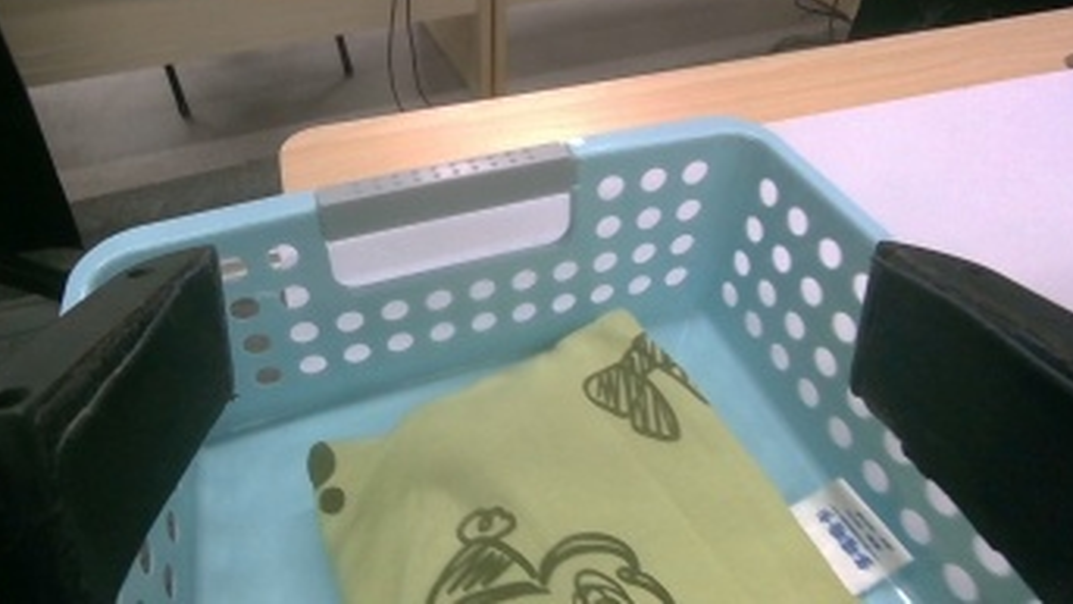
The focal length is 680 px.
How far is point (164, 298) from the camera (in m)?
0.08
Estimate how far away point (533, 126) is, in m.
0.41
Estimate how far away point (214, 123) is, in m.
1.56
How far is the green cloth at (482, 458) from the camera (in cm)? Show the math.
True size ~ 12.6 cm
Opposite edges: (311, 458), (749, 458)
Apparent size = 749 - 311 = 438 px
Depth = focal length * true size / apparent size = 680 * 12.6 / 438 = 19.6 cm
